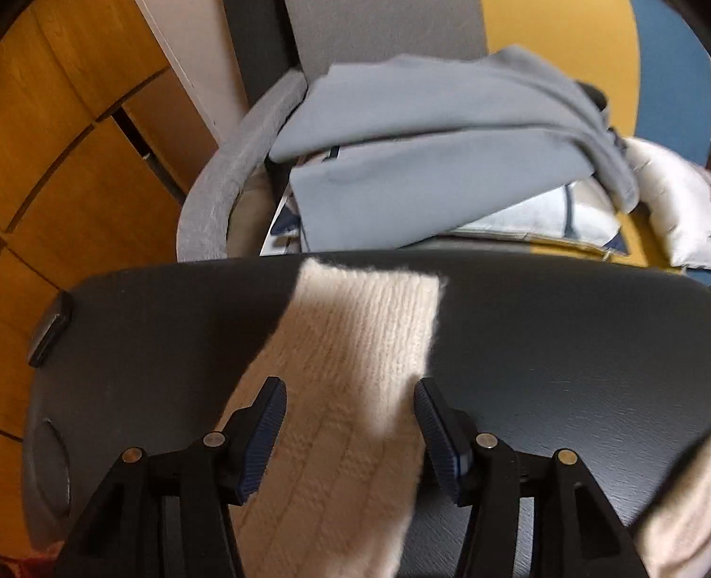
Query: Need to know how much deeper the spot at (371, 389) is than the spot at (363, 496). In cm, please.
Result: 3.1 cm
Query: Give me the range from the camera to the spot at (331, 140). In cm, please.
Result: 35.6 cm
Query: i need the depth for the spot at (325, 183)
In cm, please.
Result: 33.4 cm
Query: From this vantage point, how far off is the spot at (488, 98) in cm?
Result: 30.8 cm
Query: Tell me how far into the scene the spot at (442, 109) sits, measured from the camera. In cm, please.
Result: 32.2 cm
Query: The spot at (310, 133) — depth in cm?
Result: 36.9 cm
